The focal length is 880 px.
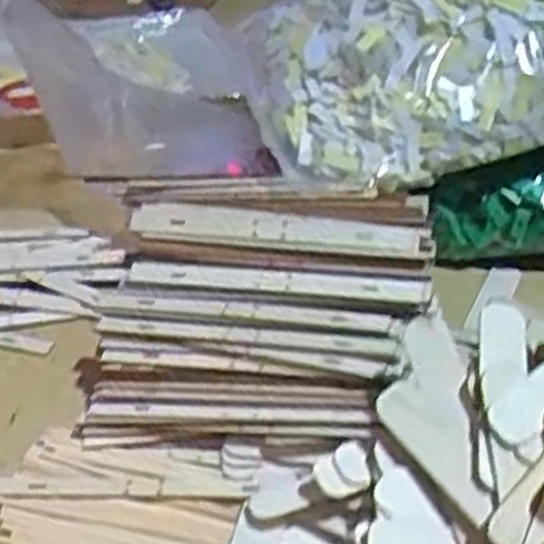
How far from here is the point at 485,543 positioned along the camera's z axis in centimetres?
44.1

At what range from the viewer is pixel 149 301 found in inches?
23.12

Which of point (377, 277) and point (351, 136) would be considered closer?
point (377, 277)

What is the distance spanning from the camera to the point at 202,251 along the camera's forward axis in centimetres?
60.4

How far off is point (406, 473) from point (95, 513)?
187 mm

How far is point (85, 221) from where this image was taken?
31.85 inches

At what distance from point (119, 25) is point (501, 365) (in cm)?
83.8

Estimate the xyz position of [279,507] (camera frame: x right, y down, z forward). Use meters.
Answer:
(0.004, 0.139, 0.509)

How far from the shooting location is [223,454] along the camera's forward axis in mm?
559

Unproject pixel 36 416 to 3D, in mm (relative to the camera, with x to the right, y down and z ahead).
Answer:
(-161, 99, 606)

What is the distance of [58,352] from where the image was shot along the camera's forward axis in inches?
26.18

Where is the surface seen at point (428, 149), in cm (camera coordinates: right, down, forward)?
(12.1, -9.4, 67.7)

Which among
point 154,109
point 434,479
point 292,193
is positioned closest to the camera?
point 434,479

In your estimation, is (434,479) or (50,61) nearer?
(434,479)

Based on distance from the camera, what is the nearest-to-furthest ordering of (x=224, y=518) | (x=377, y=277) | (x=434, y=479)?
1. (x=434, y=479)
2. (x=224, y=518)
3. (x=377, y=277)

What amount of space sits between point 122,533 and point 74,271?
0.879 ft

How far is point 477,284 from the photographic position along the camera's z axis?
2.511ft

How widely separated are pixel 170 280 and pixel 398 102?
0.230 metres

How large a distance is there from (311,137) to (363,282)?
0.161 m

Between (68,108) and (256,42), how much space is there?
177 mm

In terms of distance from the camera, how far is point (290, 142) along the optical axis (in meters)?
0.699

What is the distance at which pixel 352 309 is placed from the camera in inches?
22.25

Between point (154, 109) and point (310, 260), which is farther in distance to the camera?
point (154, 109)
